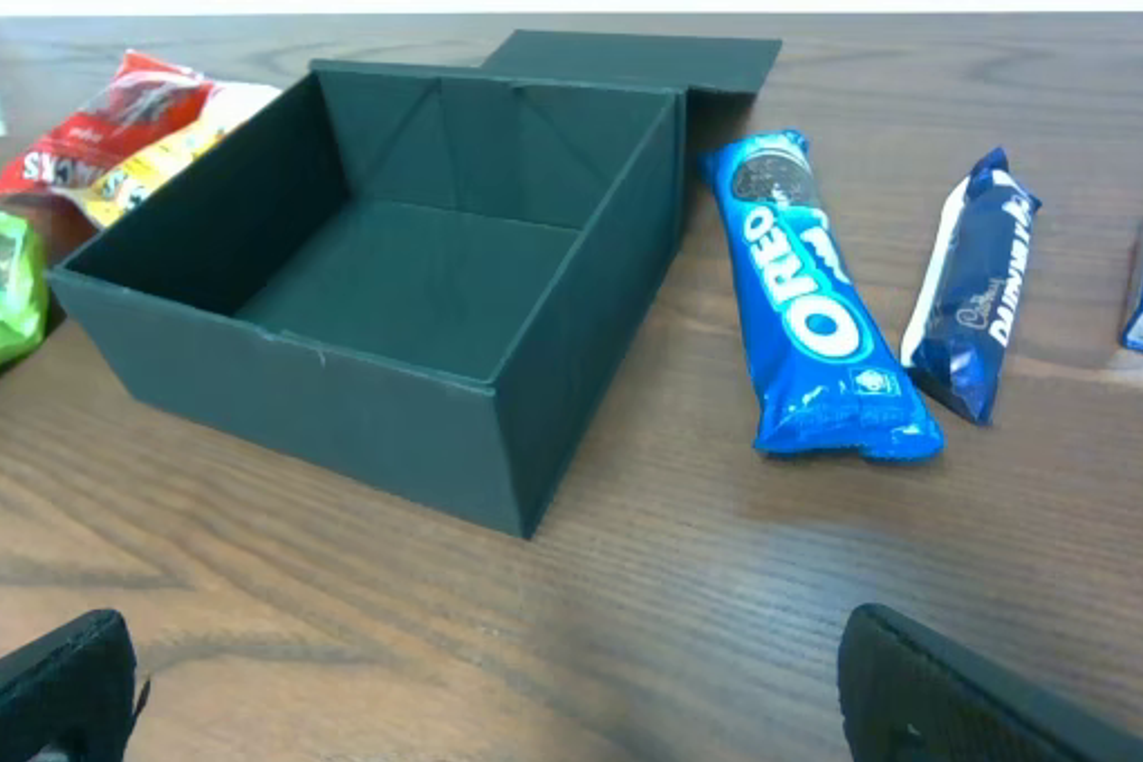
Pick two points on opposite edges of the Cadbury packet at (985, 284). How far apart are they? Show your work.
Actual span ≈ 3.4 cm
Edge pixels: (927, 270), (1018, 293)
Span in the image = √((1018 - 927)² + (293 - 270)²) = 94 px
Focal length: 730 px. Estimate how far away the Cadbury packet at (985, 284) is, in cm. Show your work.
Depth = focal length · actual span / span in the image = 730 · 3.4 / 94 = 26.4 cm
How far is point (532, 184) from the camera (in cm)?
36.6
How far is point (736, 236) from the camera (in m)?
0.305
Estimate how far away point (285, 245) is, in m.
0.390
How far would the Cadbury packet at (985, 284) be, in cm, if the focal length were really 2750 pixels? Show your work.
Depth = focal length · actual span / span in the image = 2750 · 3.4 / 94 = 99.5 cm
